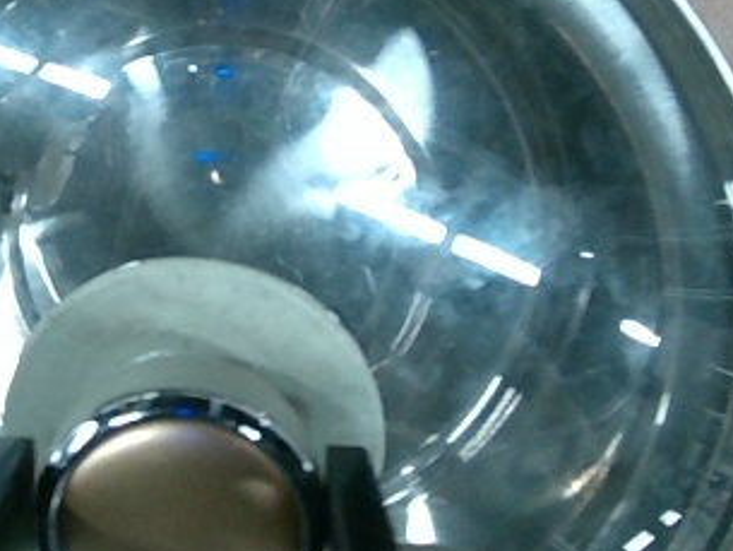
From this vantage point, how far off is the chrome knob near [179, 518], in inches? 5.7 inches
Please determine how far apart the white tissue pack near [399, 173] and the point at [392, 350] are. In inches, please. Can't see any white tissue pack
